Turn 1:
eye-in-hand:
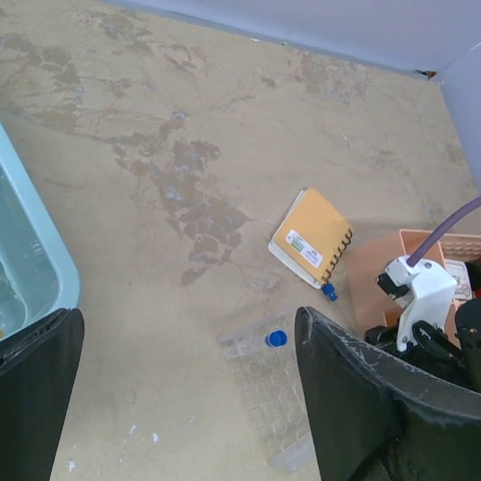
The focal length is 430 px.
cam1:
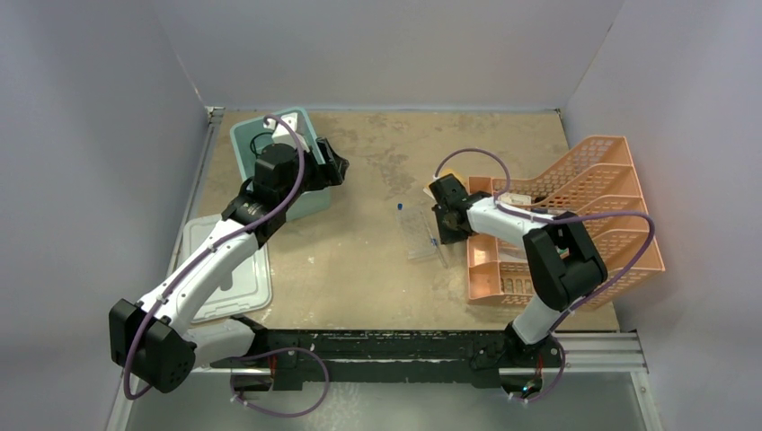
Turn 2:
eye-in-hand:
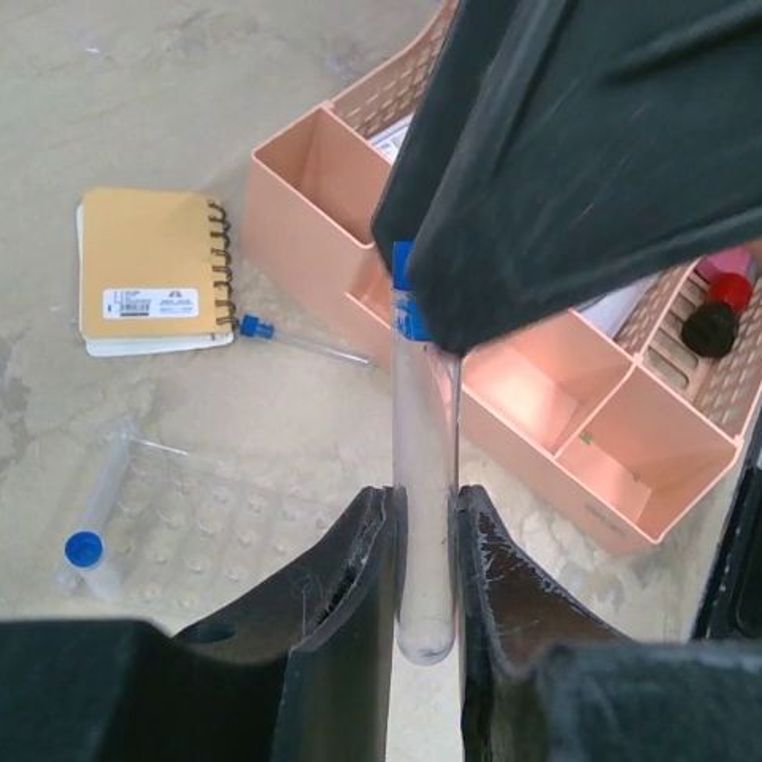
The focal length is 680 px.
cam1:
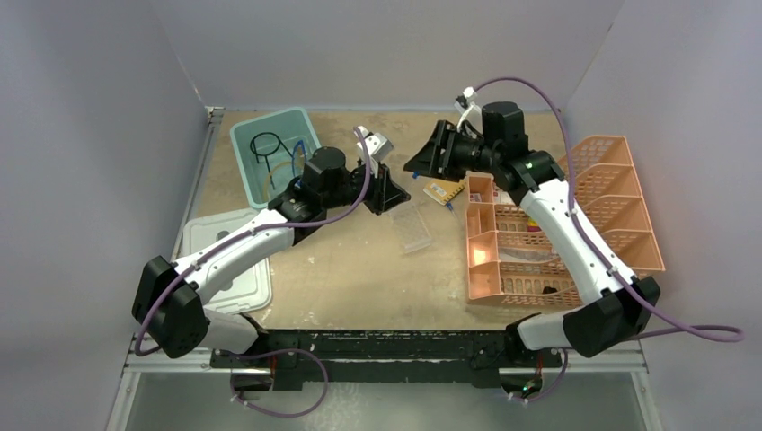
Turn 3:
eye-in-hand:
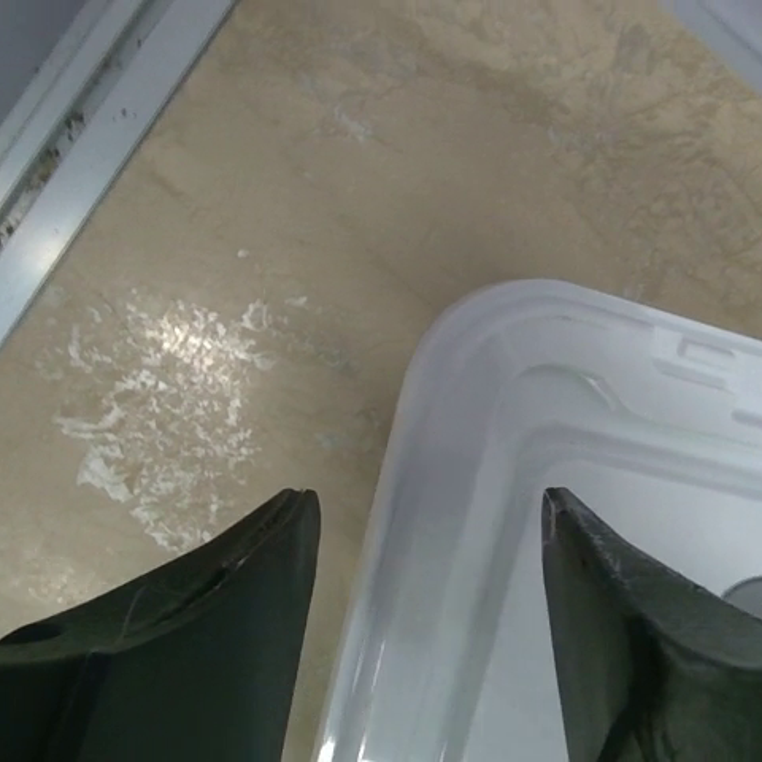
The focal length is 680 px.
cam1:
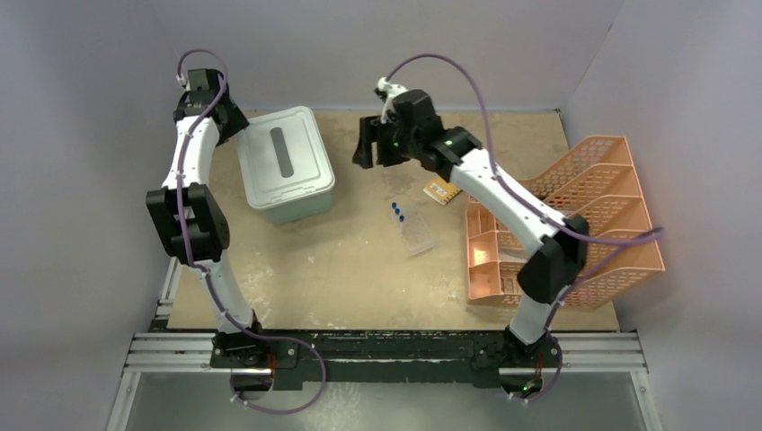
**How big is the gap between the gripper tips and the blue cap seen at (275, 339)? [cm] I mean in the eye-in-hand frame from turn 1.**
About 32.3 cm

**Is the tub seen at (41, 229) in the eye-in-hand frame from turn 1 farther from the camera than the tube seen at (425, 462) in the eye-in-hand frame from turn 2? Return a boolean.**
True

